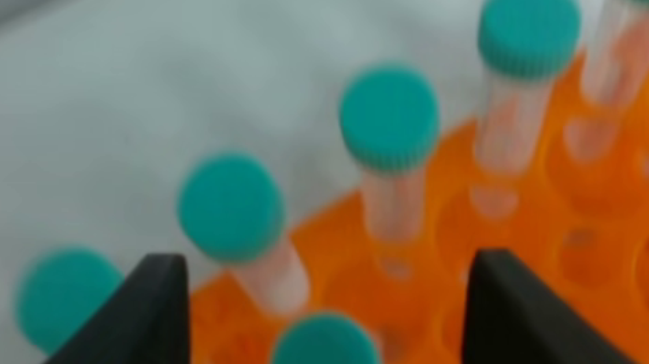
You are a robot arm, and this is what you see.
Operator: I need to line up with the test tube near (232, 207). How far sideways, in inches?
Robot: 0.7 inches to the left
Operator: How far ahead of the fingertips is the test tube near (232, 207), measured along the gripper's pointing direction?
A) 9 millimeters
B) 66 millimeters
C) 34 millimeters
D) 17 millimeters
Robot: C
